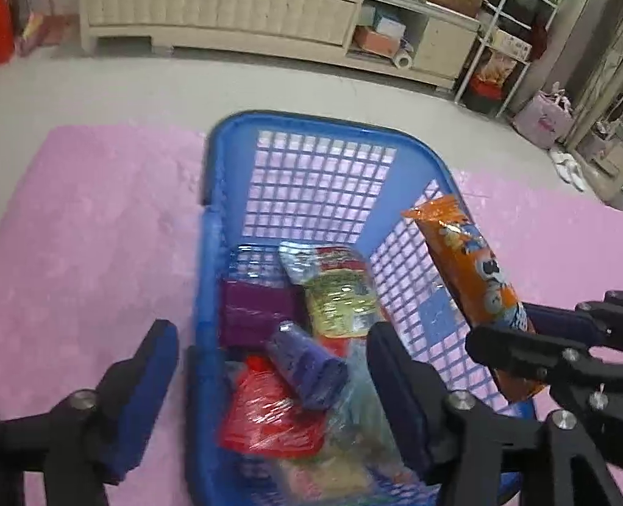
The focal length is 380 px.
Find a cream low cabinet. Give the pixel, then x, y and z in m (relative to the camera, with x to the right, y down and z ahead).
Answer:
(239, 1), at (-0.251, -0.948, 1.158)

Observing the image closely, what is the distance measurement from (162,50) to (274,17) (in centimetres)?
47.5

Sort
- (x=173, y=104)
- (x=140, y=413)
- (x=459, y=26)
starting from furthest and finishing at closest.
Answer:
1. (x=459, y=26)
2. (x=173, y=104)
3. (x=140, y=413)

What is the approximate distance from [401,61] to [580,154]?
4.257 feet

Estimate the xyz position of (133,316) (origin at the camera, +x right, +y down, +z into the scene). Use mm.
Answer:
(-138, 51, 265)

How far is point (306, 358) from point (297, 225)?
15.9 cm

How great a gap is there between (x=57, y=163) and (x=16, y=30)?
62.24 inches

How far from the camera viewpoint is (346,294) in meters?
0.297

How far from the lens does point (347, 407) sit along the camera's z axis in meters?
0.181

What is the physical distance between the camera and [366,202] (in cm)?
32.2

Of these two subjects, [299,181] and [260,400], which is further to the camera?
[299,181]

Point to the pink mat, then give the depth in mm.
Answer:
(69, 258), 274 mm

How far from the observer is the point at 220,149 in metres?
0.218

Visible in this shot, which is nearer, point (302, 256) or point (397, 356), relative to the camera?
point (397, 356)

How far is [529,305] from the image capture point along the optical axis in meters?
0.150

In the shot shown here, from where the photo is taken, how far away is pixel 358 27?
1.381 metres

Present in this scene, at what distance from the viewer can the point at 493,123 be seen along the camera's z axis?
1633 millimetres

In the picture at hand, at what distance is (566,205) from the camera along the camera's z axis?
54.6 centimetres

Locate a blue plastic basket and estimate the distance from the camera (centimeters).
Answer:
[216,306], 16.2 centimeters

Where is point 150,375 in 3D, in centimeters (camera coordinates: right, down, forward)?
(-4.2, 3.3, 8.9)
